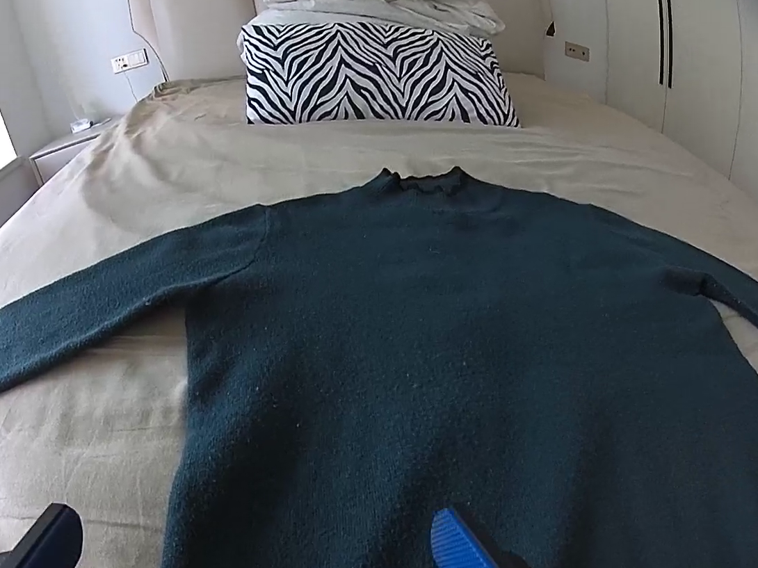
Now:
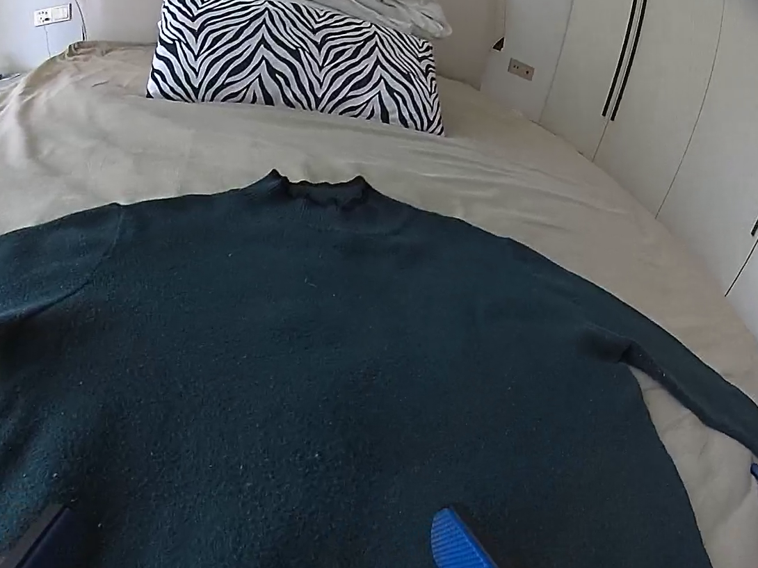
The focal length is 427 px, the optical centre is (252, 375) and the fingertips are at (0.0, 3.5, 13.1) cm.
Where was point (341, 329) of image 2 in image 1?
[465, 279]
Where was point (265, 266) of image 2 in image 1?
[396, 239]
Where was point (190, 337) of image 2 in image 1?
[348, 292]
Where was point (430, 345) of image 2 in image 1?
[537, 287]
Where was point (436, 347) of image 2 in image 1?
[542, 288]
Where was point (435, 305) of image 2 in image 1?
[536, 258]
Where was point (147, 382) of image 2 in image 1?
[320, 323]
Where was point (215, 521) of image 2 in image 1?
[393, 413]
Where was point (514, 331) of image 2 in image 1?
[604, 273]
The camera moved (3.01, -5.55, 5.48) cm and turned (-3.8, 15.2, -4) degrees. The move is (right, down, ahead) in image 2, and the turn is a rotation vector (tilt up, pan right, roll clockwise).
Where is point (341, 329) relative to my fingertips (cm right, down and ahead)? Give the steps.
Same point in image 1: (465, 279)
Lens distortion: too large to triangulate
Depth ≈ 26.2 cm
Right of the camera ≈ 5.6 cm
Down from the camera ≈ -2.9 cm
From the fingertips = (right, down, depth) - fingertips = (5.6, -2.9, 26.2) - (0.0, 3.5, 13.1) = (5.6, -6.4, 13.1) cm
Between the fingers? no
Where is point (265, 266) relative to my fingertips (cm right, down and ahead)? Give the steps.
Same point in image 1: (396, 239)
Lens distortion: too large to triangulate
Depth ≈ 30.0 cm
Right of the camera = (x - centre x) × depth / focal length = (265 - 252) × 30.0 / 427 = 0.9 cm
Down from the camera = (y - centre y) × depth / focal length = (266 - 375) × 30.0 / 427 = -7.7 cm
From the fingertips = (right, down, depth) - fingertips = (0.9, -7.7, 30.0) - (0.0, 3.5, 13.1) = (0.9, -11.2, 16.9) cm
Between the fingers? no
